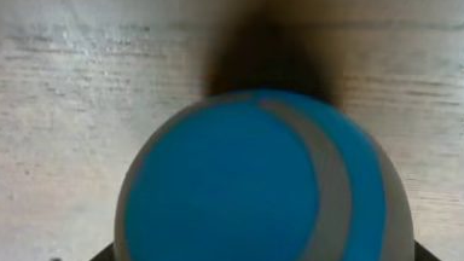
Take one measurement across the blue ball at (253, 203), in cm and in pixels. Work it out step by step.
Real size ≈ 5.4 cm
Edge pixels: (118, 204), (406, 202)
Size in pixels = √((406 − 118)² + (204 − 202)²) = 288 px
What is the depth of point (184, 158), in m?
0.07
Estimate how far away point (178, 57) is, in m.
0.09
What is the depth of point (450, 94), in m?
0.09
